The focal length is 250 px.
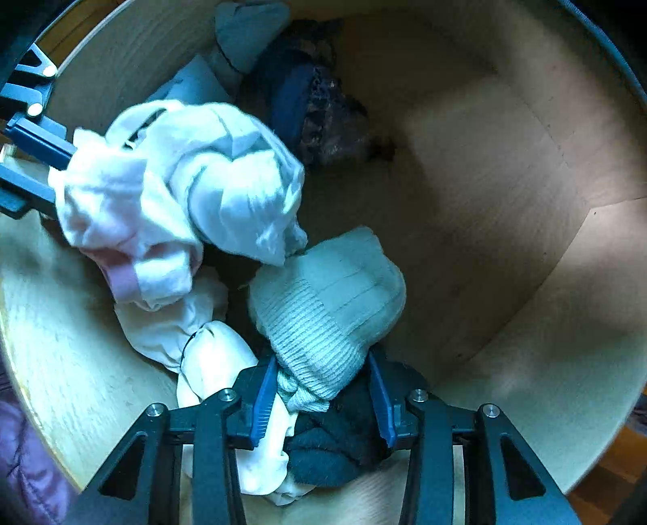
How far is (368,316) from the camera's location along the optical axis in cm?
9.4

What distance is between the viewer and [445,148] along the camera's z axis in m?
0.167

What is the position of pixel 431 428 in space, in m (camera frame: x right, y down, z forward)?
(0.031, 0.042, 0.057)

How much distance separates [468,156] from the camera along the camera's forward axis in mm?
165

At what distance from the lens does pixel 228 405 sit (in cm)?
6.6

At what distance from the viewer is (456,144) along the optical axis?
0.166 metres

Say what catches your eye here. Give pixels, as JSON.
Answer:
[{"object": "white knotted garment", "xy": [202, 351]}, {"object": "dark sock roll", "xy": [336, 444]}, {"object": "pale wooden drawer", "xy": [506, 182]}]

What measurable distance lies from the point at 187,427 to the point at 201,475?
22 millimetres

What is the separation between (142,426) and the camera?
2.05 inches

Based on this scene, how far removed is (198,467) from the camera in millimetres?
42

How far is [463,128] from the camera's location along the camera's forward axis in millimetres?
166

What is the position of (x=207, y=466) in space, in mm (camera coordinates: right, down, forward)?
(-28, 45, 43)
